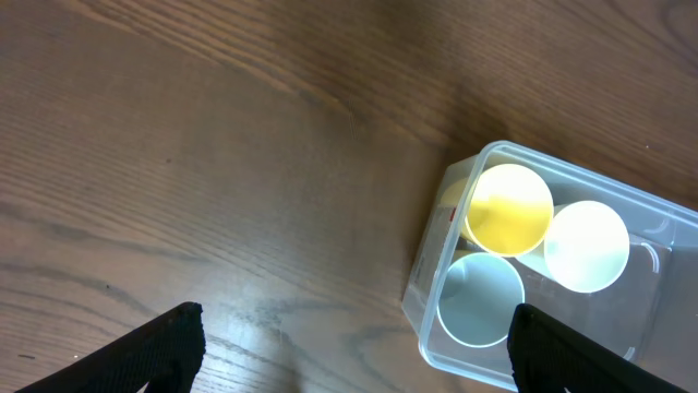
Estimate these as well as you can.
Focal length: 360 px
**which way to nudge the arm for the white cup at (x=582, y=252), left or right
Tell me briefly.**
Hmm, right.

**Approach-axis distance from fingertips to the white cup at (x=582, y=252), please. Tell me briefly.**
0.171 metres in the pointing direction.

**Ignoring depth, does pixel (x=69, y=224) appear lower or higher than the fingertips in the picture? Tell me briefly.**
In the picture, pixel (x=69, y=224) appears higher than the fingertips.

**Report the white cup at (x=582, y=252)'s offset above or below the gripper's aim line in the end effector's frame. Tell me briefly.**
You'd move 0.096 metres down.

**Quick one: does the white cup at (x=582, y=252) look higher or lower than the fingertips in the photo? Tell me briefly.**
In the photo, the white cup at (x=582, y=252) appears higher than the fingertips.

